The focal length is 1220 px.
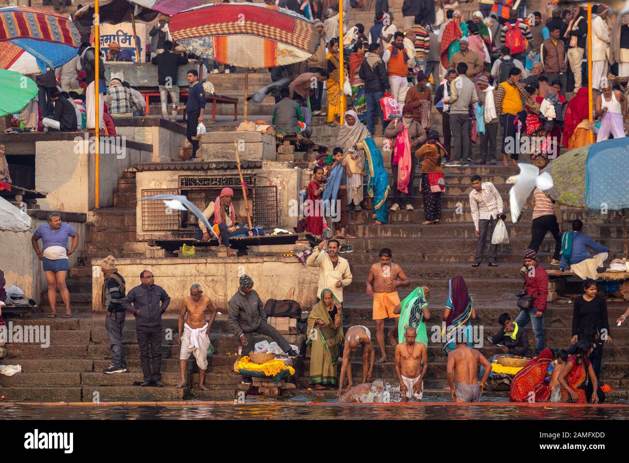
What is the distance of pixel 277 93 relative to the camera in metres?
26.0

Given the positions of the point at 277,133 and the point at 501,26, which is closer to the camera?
the point at 277,133

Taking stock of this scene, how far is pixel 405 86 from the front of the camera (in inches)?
991

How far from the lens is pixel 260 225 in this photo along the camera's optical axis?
2105cm

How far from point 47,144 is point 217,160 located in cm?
319

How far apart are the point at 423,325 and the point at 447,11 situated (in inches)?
579

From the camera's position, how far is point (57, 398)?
1673 centimetres

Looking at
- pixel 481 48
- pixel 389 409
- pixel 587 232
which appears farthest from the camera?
pixel 481 48

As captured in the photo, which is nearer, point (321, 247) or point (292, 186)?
point (321, 247)

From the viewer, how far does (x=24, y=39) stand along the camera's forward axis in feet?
72.1

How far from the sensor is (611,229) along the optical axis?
20.9 metres

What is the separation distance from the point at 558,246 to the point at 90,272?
7.85 metres

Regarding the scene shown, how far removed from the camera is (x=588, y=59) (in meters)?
21.6

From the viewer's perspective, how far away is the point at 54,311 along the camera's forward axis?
1869cm

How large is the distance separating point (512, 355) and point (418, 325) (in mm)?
1388

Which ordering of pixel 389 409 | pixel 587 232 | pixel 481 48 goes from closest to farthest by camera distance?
pixel 389 409 → pixel 587 232 → pixel 481 48

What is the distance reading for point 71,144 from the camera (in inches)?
872

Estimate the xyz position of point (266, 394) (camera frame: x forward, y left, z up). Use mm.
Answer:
(16469, 651, -2207)

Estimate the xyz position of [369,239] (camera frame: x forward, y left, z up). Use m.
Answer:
(21.00, -0.95, -0.13)

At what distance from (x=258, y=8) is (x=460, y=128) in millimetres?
4422

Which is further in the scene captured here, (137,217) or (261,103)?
(261,103)

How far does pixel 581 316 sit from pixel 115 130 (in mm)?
10868

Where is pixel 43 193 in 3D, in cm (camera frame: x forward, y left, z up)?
(2188, 487, 67)
